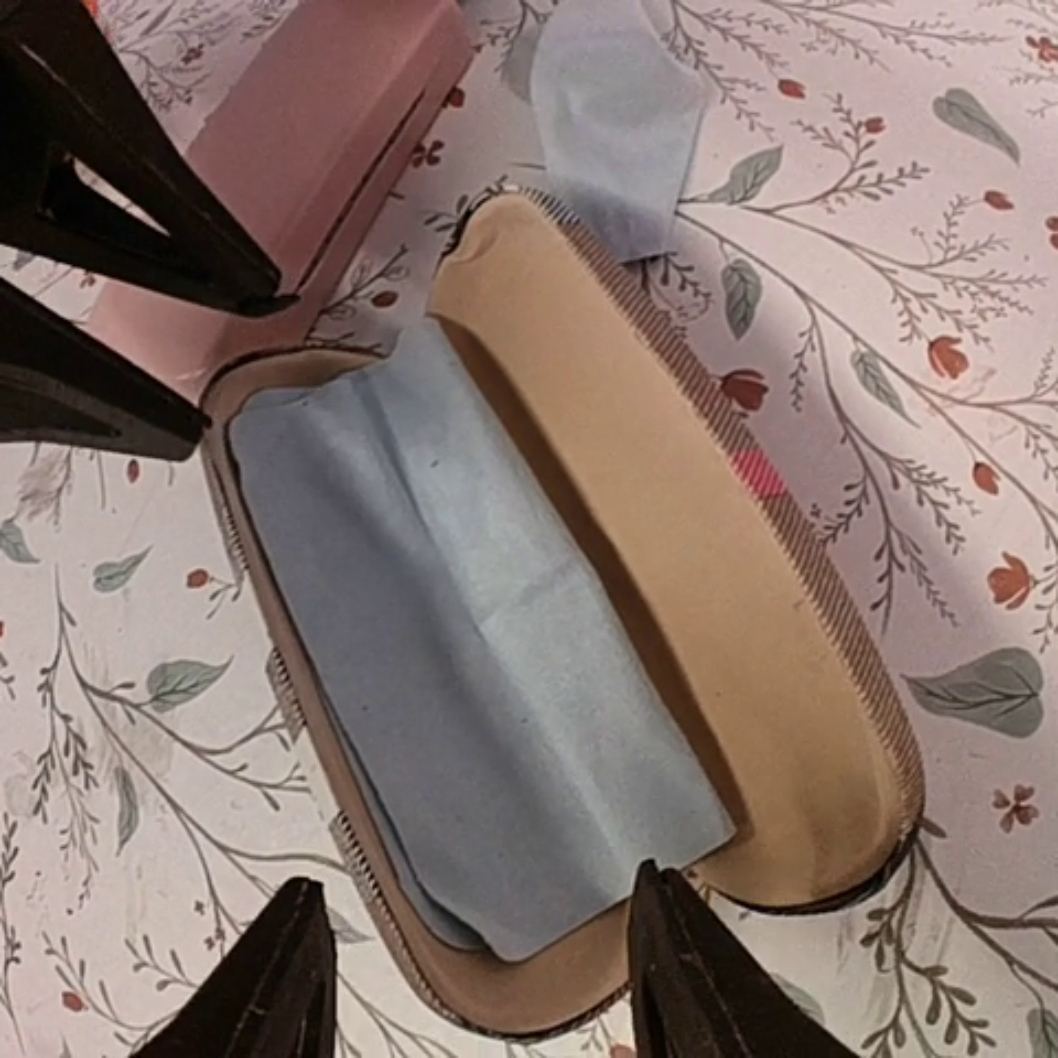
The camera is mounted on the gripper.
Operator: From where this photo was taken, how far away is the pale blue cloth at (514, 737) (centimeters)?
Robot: ~14.7 centimeters
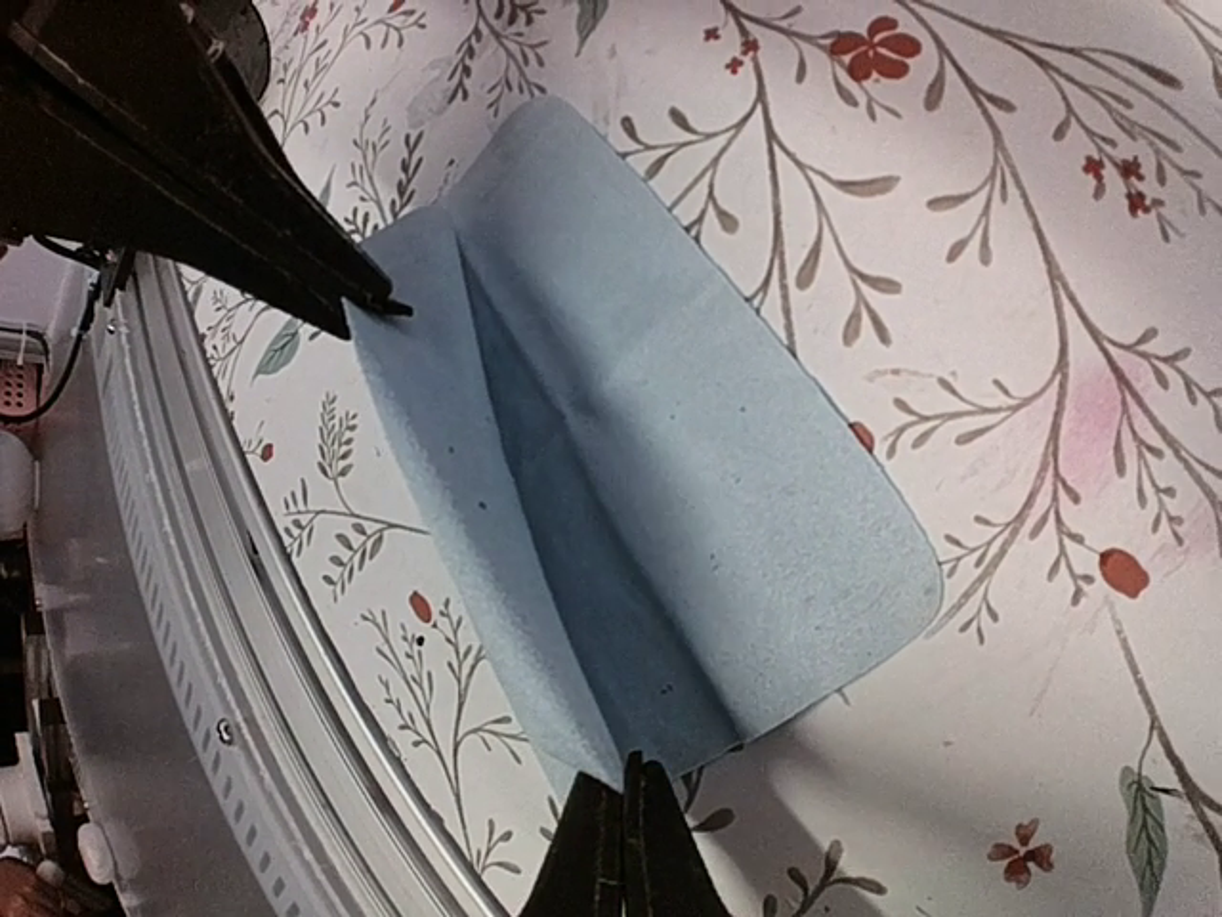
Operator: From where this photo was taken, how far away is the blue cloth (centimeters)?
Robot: ~10.7 centimeters
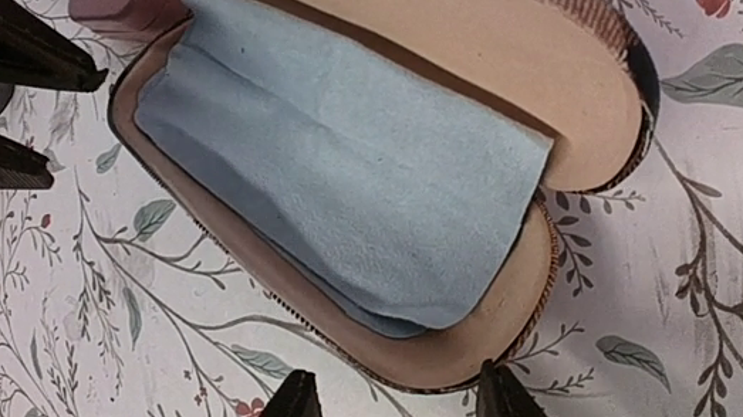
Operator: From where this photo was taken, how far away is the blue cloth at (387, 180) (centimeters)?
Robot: ~12.8 centimeters
